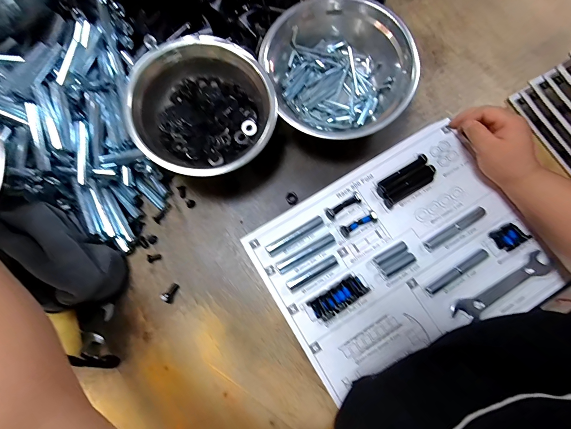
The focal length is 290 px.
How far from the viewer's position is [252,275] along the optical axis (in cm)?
40.8

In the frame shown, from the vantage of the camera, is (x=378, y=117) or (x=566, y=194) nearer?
(x=566, y=194)

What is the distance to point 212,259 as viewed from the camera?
16.50 inches

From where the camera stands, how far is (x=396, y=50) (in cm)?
42.1

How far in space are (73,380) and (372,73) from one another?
0.511 m

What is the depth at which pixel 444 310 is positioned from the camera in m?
0.389

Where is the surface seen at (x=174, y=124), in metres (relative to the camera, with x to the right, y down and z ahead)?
(-0.156, -0.127, 0.414)

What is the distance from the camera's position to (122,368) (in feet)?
1.270

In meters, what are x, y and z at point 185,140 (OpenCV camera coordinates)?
(-0.139, -0.104, 0.409)

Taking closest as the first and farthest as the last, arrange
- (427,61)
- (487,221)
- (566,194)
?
1. (566,194)
2. (487,221)
3. (427,61)

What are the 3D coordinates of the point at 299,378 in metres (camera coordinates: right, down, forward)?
(0.018, 0.211, 0.379)

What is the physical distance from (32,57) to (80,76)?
57 mm

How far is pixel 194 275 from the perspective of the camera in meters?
0.415

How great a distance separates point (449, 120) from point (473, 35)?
18.0 cm

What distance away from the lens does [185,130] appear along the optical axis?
0.416 m

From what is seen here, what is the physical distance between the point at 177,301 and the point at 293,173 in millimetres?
249

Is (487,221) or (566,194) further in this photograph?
(487,221)

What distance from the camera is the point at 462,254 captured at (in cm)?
40.5

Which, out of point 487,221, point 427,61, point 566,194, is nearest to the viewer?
point 566,194

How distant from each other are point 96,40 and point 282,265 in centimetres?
42.1

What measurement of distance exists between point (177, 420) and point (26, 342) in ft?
0.795

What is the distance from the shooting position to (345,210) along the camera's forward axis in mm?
424

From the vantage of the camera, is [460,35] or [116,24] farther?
[460,35]
